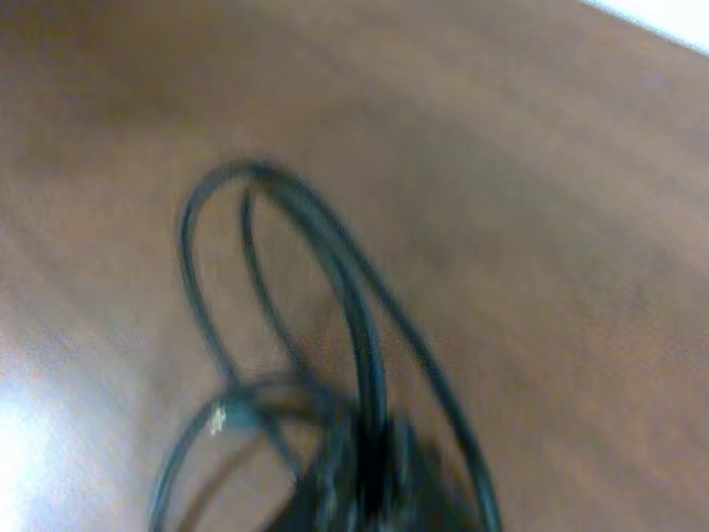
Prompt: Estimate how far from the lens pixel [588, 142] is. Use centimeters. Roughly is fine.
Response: 29

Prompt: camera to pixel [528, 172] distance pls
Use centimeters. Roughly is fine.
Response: 29

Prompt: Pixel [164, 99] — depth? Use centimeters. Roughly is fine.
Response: 36

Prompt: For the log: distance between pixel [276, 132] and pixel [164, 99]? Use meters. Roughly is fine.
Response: 0.10

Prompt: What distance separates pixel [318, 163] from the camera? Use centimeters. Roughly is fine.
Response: 32

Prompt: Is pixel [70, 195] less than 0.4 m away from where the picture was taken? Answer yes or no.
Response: Yes.

